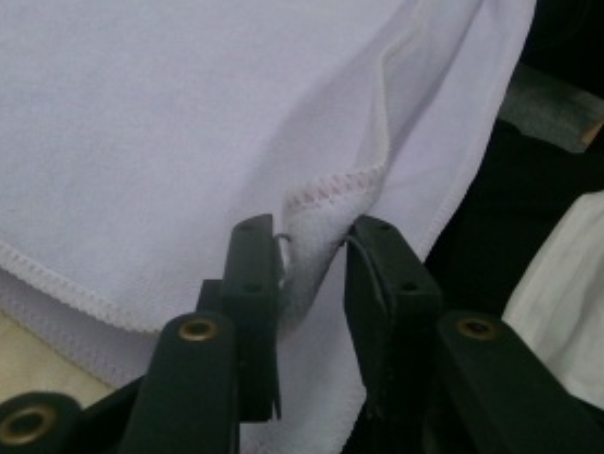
How far from the camera would you say the spot at [308, 208] is?
(A) 37.5 cm
(B) 6.3 cm
(C) 20.7 cm
(D) 11.5 cm
D

The spot at [127, 160] is how far from the camera?
(A) 8.2 cm
(B) 3.9 cm
(C) 17.5 cm
C

The spot at [64, 245] from the spot at [526, 145], distance?
(A) 109.1 cm
(B) 32.8 cm
(C) 59.8 cm
B

Tell me the distance from the viewpoint to the spot at [129, 350].
(A) 30.0 cm
(B) 13.7 cm
B

Camera-to-spot at [354, 14] range?
(A) 5.4 cm
(B) 25.6 cm
(C) 2.5 cm
(D) 11.8 cm
B

Can you tell how far the spot at [428, 365] is from the camera?
(A) 4.7 cm
(B) 2.8 cm
(C) 7.7 cm
(D) 1.7 cm
C

